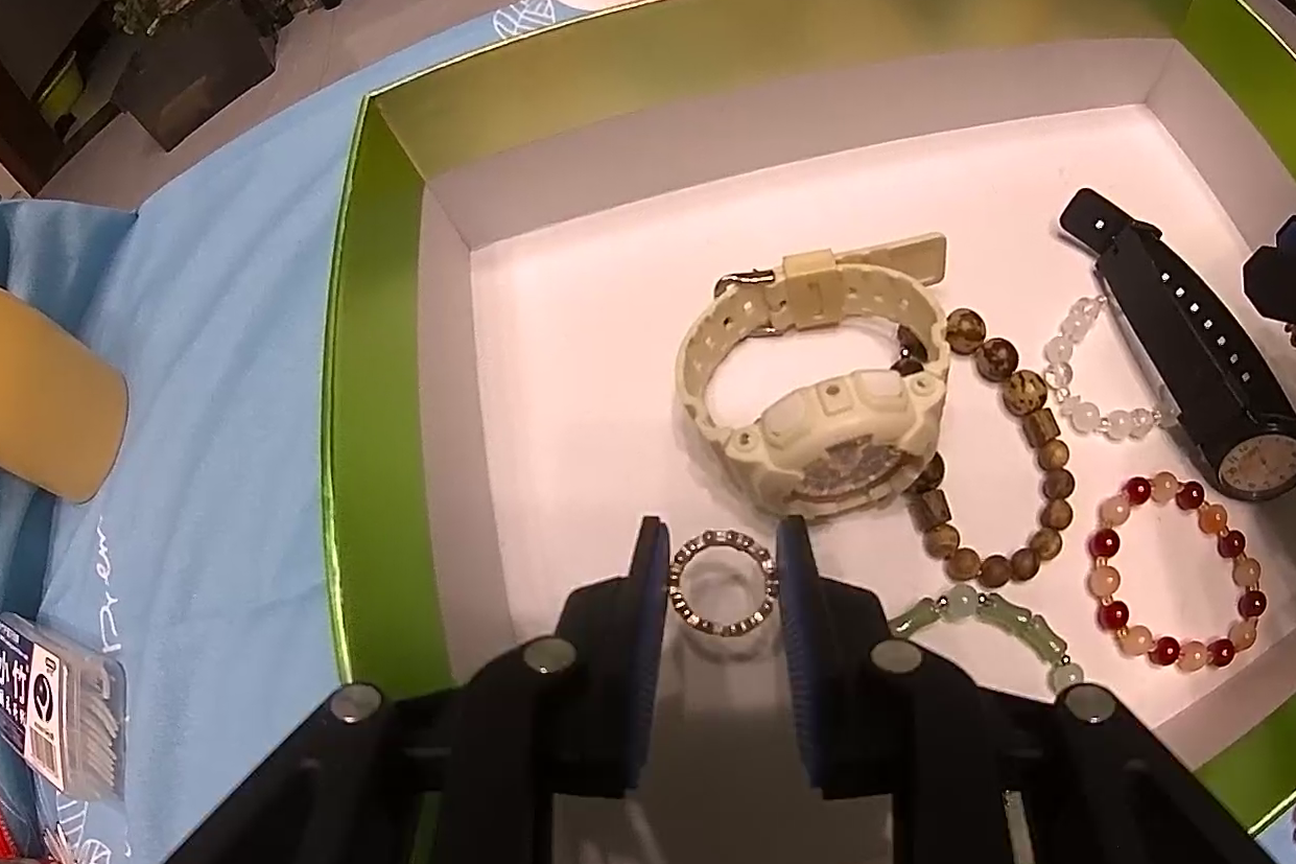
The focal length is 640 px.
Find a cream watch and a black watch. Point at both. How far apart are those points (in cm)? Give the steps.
Cream watch: pixel (844, 441), depth ≈ 12.2 cm
Black watch: pixel (1239, 418), depth ≈ 12.7 cm
Offset in the image plane ≈ 11.2 cm
Depth offset = 12.7 − 12.2 = 0.5 cm
Straight-line distance = √(offset in the image plane² + depth offset²) = √(11.2² + 0.5²) = 11.2 cm
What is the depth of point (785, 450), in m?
0.125
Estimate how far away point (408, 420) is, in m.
0.126
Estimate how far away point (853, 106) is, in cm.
18.4
